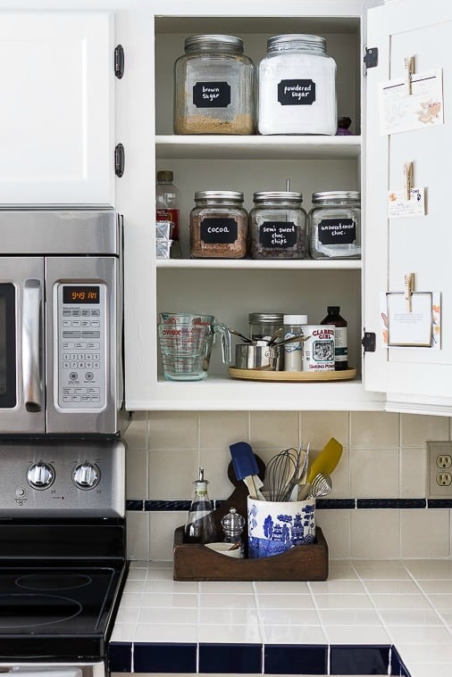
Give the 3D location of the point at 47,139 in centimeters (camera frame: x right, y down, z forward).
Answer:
(-37, -41, 169)

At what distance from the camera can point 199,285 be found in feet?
6.68

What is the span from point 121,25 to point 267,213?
0.51 metres

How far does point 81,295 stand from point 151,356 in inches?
8.3

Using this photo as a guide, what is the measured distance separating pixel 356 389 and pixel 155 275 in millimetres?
503

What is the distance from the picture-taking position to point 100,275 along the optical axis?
1655 mm

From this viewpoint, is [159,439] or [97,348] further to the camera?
[159,439]

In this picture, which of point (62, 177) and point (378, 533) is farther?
point (378, 533)

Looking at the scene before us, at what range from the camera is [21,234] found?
1.66 m

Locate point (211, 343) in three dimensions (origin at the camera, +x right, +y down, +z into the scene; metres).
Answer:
(-0.03, 0.01, 1.86)

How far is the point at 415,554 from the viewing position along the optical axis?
202 cm

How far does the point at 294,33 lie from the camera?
195 cm

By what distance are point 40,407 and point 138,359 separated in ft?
0.78

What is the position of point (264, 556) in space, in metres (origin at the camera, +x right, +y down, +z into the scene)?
(0.09, 0.49, 1.83)

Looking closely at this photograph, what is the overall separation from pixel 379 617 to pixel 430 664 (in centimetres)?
21

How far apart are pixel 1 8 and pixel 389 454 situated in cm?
135

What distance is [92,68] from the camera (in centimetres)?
169

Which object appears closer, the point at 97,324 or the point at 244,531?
the point at 97,324

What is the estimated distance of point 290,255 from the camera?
1.81 m

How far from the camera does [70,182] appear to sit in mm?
1697

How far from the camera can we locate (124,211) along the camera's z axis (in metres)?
1.75
